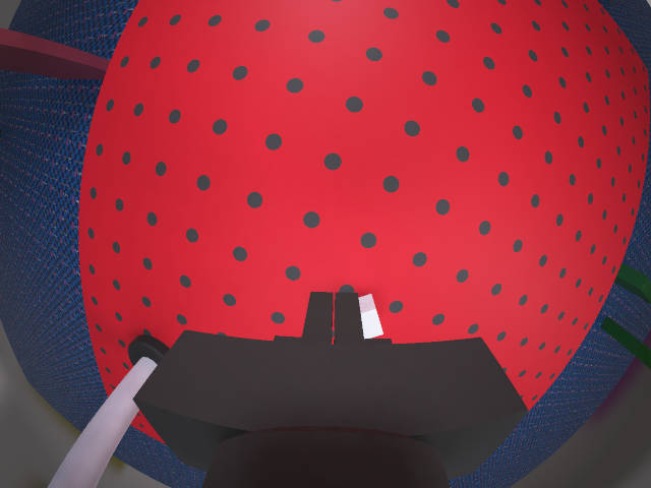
Depth of the cube at column 369, row 317 from the viewer, in centimetres?
22.5 cm.

Compute the norm of the vector from the surface at column 195, row 101 to the cube at column 369, row 317. Give it in centimetres.
26.6 cm.

Looking at this photo, what's the depth of the surface at column 429, row 286, in centimetres?
24.8 cm.

how far is it the surface at column 584, row 290 to the surface at column 189, row 156
Give it in centimetres.
55.8 cm.

What's the depth to the surface at column 166, row 83, in centimetres?
19.4 cm.

